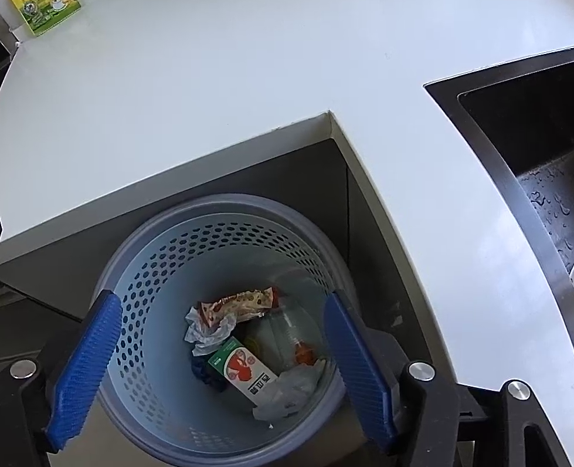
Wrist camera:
Of the two, the spot at pixel (201, 60) and the spot at pixel (436, 359), the farther is the spot at pixel (201, 60).
The actual distance between the spot at pixel (125, 249) and the spot at pixel (458, 352) is close to 12.6 in.
Measured from the camera, the spot at pixel (89, 156) is 13.0 in away.
Relative to the camera, the spot at pixel (139, 389) sits at a depth of 13.5 in.
Judging by eye, the spot at pixel (125, 249) is 13.7 in from the camera.
Of the pair the spot at pixel (458, 352) and the spot at pixel (36, 244), the one farther out is the spot at pixel (36, 244).
